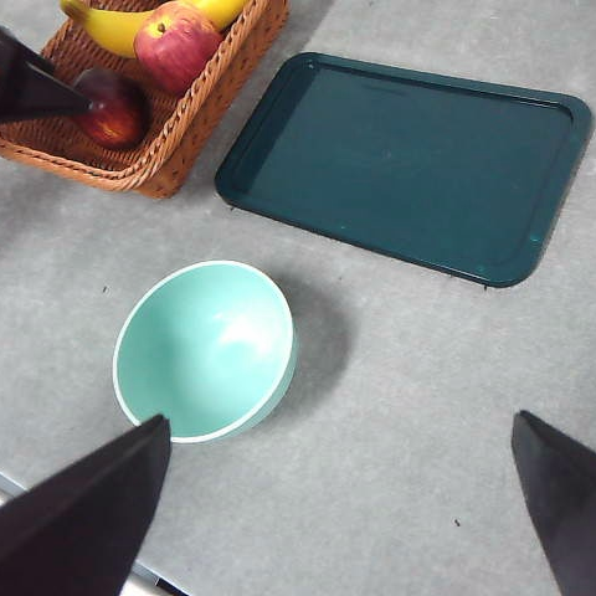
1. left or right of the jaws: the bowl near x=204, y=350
Hmm, left.
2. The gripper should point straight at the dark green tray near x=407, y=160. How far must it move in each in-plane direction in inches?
Translate 2.0 in to the right and 0.5 in up.
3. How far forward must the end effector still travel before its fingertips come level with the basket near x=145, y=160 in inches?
12.7 in forward.
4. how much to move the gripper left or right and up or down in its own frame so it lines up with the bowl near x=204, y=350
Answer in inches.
In gripper coordinates, pointing the fingers straight at the bowl near x=204, y=350 calls for a shift of 3.9 in to the left and 4.3 in down.
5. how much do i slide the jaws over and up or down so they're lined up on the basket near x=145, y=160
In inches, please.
You'd go 5.7 in to the left and 0.6 in up.
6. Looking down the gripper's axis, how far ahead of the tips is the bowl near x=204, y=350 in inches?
10.1 in more.
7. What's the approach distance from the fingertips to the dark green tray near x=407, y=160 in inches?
About 13.4 in along the axis.
